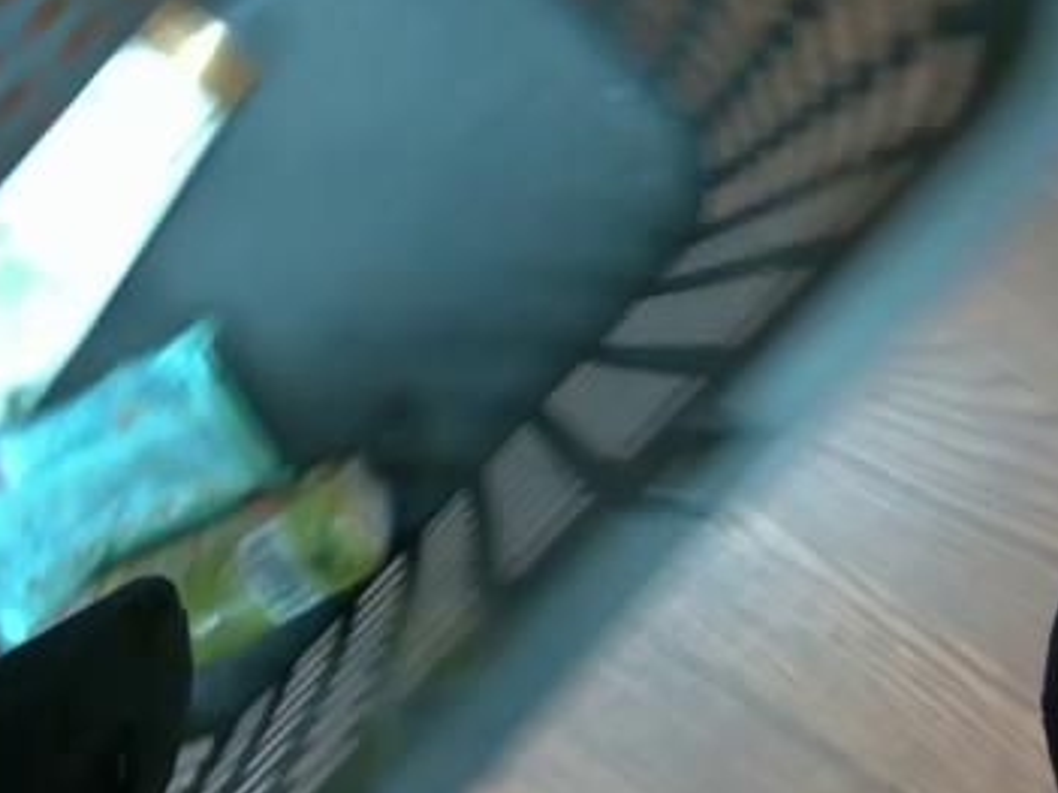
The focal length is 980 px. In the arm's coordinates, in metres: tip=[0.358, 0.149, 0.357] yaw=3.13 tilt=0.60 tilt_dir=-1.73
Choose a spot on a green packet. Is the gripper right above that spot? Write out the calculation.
Green packet: pixel (293, 550)
Spot straight below the gripper: (541, 512)
Error right in the picture ~ -0.085 m
Error up in the picture ~ -0.028 m
Picture right, in the arm's axes = (cos(yaw), sin(yaw)) = (cos(3.13), sin(3.13)) = (-1.000, 0.012)
Picture up, in the arm's axes = (-sin(yaw), cos(yaw)) = (-0.012, -1.000)
Move = error right * picture right + error up * picture up = -0.085 * (-1.000, 0.012) + (-0.028) * (-0.012, -1.000) = (0.085, 0.027) m
New position = tip + move = (0.358, 0.149) + (0.085, 0.027) = (0.443, 0.176) m
Distance to move = sqrt(0.085**2 + 0.027**2) = 0.089 m
Lined up (within 0.02 m)? 0.089 >= 0.02, so no
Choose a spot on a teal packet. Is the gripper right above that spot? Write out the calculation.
Teal packet: pixel (61, 492)
Spot straight below the gripper: (541, 512)
Error right in the picture ~ -0.182 m
Error up in the picture ~ -0.011 m (measured in the arm's xy plane; from this camera angle, the point appears above the landing spot)
Picture right, in the arm's axes = (cos(yaw), sin(yaw)) = (cos(3.13), sin(3.13)) = (-1.000, 0.012)
Picture up, in the arm's axes = (-sin(yaw), cos(yaw)) = (-0.012, -1.000)
Move = error right * picture right + error up * picture up = -0.182 * (-1.000, 0.012) + (-0.011) * (-0.012, -1.000) = (0.182, 0.009) m
New position = tip + move = (0.358, 0.149) + (0.182, 0.009) = (0.540, 0.158) m
Distance to move = sqrt(0.182**2 + 0.009**2) = 0.182 m
Lined up (within 0.02 m)? 0.182 >= 0.02, so no
